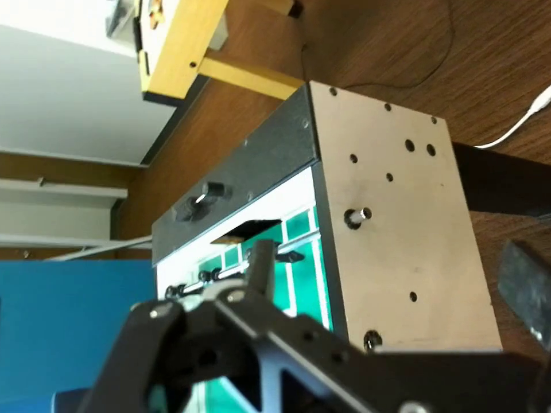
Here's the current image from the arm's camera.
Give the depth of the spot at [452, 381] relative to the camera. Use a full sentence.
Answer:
Seen from the camera, the spot at [452, 381] lies at a depth of 0.08 meters.
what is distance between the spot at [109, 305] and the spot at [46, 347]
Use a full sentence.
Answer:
distance from the spot at [109, 305] to the spot at [46, 347] is roughly 0.25 meters
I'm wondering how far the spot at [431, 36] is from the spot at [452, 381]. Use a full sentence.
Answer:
The estimated distance from the spot at [431, 36] to the spot at [452, 381] is 1.48 meters.
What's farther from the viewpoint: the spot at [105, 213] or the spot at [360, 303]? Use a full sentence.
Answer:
Of the spot at [105, 213] and the spot at [360, 303], the one with the larger depth is the spot at [105, 213].
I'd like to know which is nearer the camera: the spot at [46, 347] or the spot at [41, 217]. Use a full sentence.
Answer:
Between the spot at [46, 347] and the spot at [41, 217], the one closer to the camera is the spot at [46, 347].
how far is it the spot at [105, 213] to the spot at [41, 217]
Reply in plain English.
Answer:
Straight-line distance, the spot at [105, 213] to the spot at [41, 217]: 0.51 meters.
